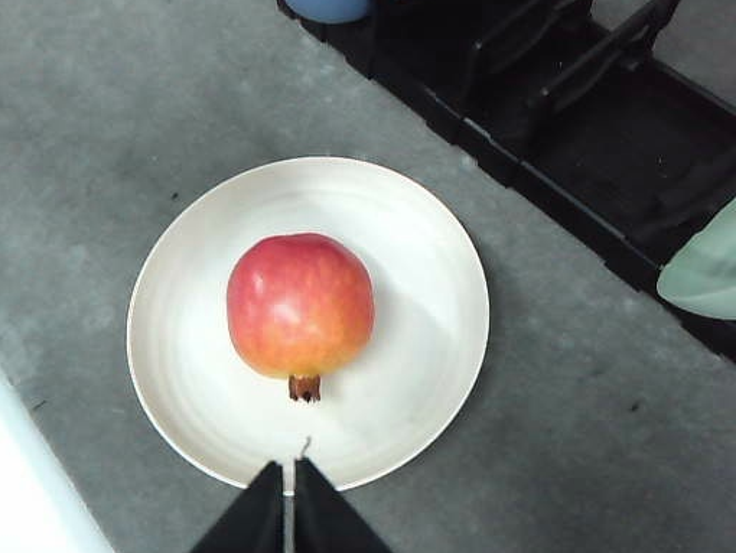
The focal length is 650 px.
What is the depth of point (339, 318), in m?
0.32
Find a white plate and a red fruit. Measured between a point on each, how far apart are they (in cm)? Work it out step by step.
White plate: at (231, 417), depth ≈ 36.5 cm
Red fruit: at (300, 292), depth ≈ 30.9 cm
Difference across the image ≈ 7.7 cm
Depth difference = 36.5 − 30.9 = 5.6 cm
Distance = √(difference across the image² + depth difference²) = √(7.7² + 5.6²) = 9.5 cm
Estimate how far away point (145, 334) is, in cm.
37.8
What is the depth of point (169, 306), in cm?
39.1
